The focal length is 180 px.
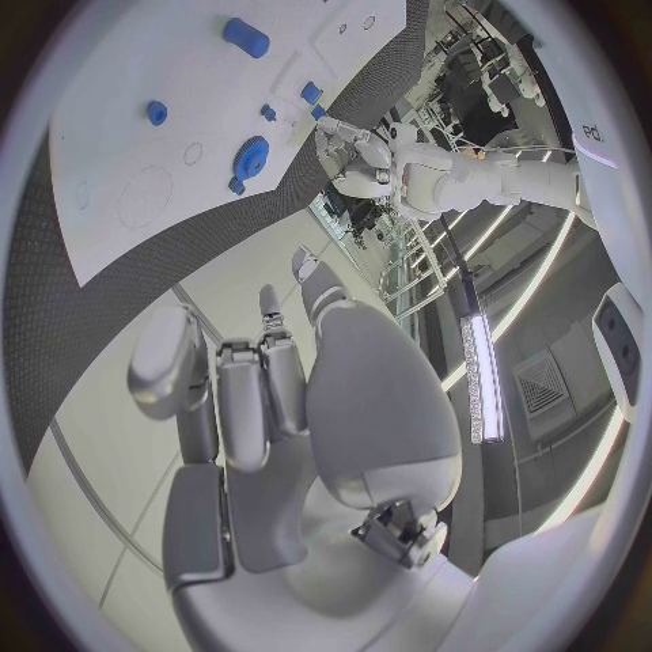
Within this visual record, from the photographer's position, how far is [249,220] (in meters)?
0.411

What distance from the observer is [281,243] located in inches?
47.19

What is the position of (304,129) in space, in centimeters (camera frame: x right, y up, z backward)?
(-3.0, 29.8, -27.2)

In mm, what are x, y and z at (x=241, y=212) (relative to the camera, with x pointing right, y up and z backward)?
(-171, 195, -344)

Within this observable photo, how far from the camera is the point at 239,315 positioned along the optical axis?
0.911 metres

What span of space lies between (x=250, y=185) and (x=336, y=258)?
3.889 ft

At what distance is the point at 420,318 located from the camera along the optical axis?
3.092 m

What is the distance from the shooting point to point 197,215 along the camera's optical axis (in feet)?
0.744

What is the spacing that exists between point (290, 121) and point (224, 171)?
4.87 inches

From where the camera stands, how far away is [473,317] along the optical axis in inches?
21.59

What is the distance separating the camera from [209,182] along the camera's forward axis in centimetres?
19.7

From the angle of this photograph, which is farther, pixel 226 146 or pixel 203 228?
pixel 203 228

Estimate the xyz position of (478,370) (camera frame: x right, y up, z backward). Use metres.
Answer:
(0.542, -0.121, -0.488)

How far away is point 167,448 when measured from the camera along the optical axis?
768 mm

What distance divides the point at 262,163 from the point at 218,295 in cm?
74.6

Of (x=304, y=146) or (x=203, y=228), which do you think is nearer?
(x=203, y=228)

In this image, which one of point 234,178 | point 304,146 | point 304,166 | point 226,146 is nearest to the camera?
point 226,146

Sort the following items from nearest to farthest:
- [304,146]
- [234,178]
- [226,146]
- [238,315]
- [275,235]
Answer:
[226,146] → [234,178] → [304,146] → [238,315] → [275,235]

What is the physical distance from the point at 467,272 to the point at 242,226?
0.808 meters

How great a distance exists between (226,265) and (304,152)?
73.5 centimetres

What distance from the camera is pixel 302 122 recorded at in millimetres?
246

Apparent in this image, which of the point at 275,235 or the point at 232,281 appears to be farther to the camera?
the point at 275,235

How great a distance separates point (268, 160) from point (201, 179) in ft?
0.461
